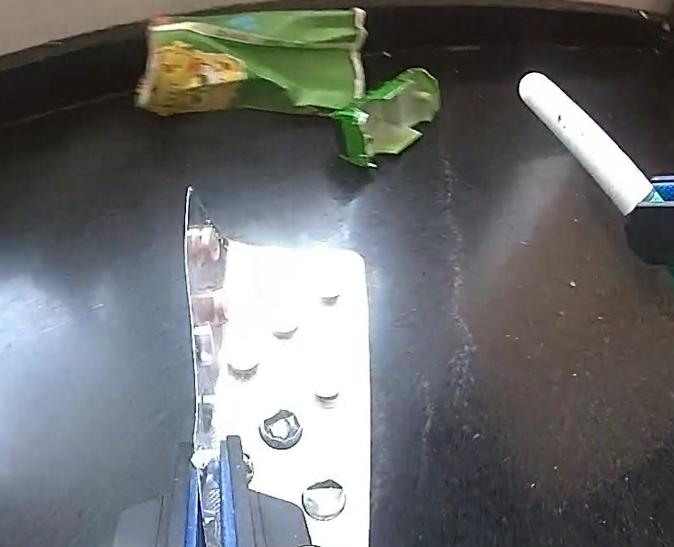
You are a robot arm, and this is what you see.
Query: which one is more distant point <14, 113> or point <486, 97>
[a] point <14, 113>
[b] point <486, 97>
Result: [b] point <486, 97>
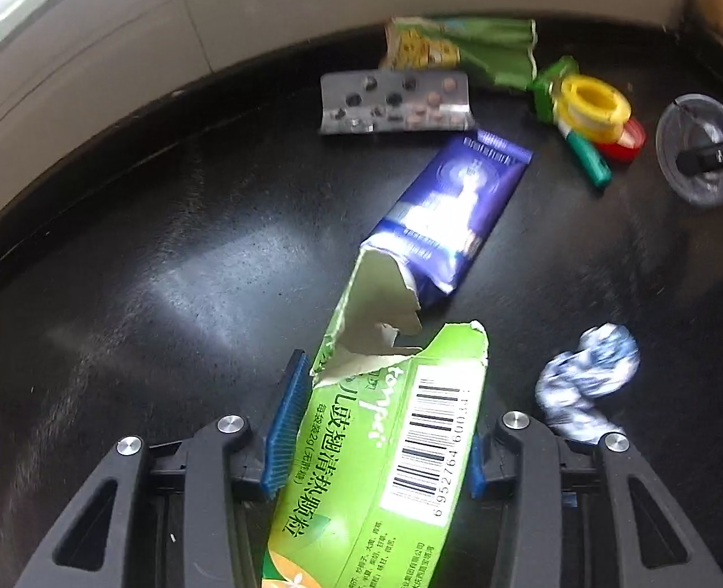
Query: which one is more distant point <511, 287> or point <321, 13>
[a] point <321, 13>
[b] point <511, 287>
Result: [a] point <321, 13>
